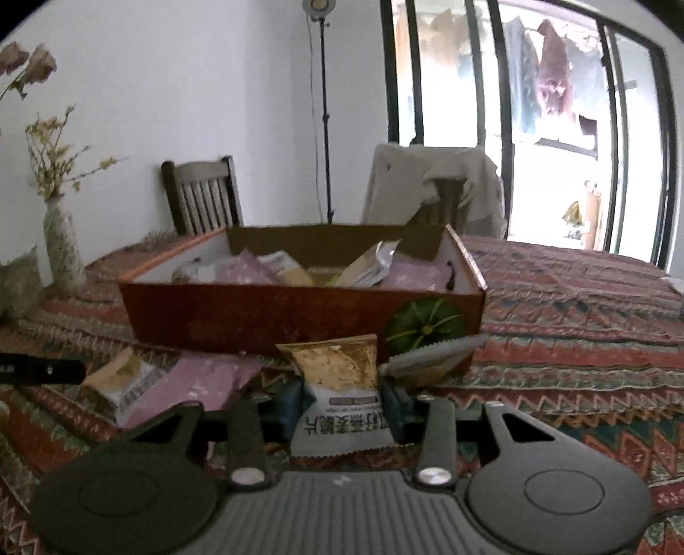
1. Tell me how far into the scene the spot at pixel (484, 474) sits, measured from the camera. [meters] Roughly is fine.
0.05m
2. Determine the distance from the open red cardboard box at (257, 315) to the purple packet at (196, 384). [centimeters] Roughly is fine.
7cm
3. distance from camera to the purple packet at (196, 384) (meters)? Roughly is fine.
0.20m
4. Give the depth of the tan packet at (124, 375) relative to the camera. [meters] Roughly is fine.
0.22m
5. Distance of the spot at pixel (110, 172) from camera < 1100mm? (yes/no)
yes
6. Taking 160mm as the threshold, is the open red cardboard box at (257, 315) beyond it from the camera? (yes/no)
yes
